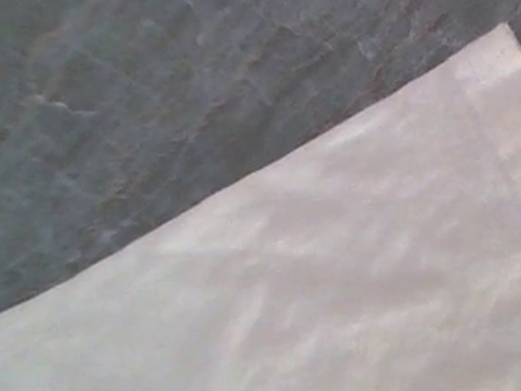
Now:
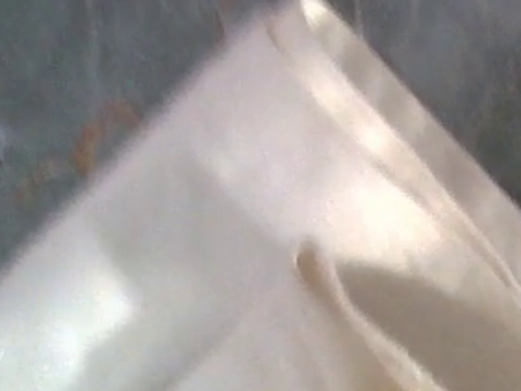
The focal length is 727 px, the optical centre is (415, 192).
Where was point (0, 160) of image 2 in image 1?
out of view
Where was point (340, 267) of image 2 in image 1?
out of view
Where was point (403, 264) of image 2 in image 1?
out of view
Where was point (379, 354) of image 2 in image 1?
out of view
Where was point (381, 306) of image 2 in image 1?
out of view
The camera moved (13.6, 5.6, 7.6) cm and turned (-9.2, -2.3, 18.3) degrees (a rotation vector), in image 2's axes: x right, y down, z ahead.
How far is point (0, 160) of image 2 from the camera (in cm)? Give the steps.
In image 1: out of view, so can't triangulate
Depth ≈ 13.5 cm
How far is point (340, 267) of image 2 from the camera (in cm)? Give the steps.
In image 1: out of view, so can't triangulate
Depth ≈ 11.6 cm
